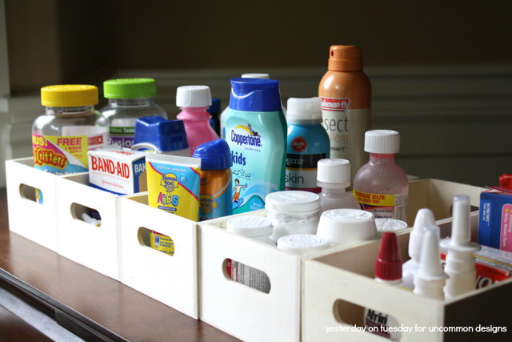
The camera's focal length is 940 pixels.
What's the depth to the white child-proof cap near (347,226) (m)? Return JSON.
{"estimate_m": 0.84}

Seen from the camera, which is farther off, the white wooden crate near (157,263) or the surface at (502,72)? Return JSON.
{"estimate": "surface at (502,72)"}

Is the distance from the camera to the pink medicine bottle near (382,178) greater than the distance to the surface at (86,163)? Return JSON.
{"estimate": false}

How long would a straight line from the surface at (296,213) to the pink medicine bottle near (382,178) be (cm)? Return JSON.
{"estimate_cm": 12}

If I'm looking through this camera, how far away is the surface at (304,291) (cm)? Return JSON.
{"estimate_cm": 80}

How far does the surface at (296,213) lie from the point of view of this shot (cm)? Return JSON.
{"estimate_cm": 87}

